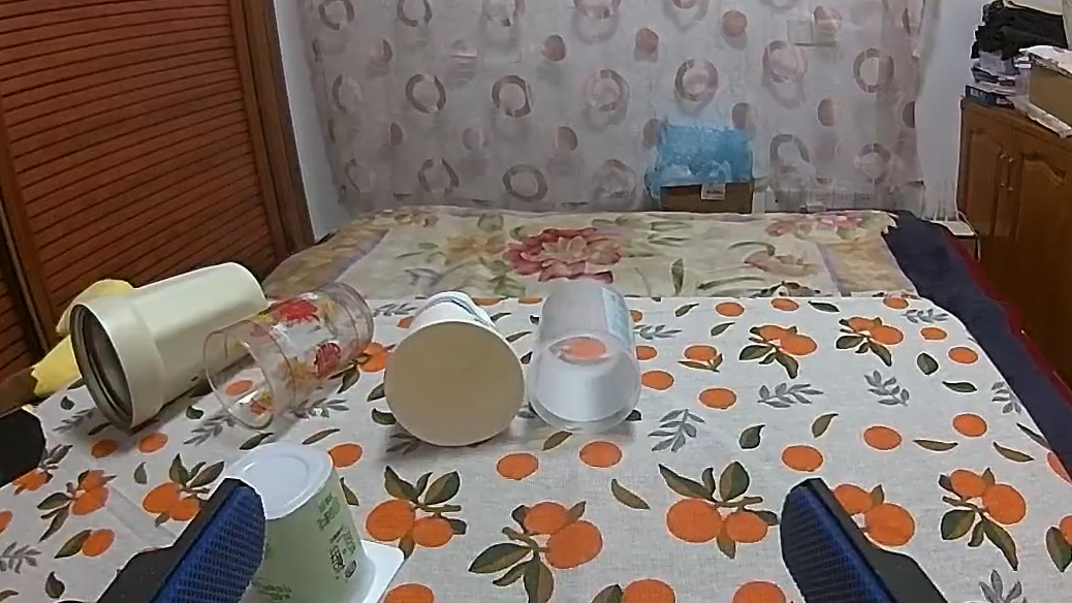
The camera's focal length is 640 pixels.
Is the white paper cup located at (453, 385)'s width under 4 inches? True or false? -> True.
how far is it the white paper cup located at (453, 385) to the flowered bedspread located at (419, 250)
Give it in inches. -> 44.6 inches.
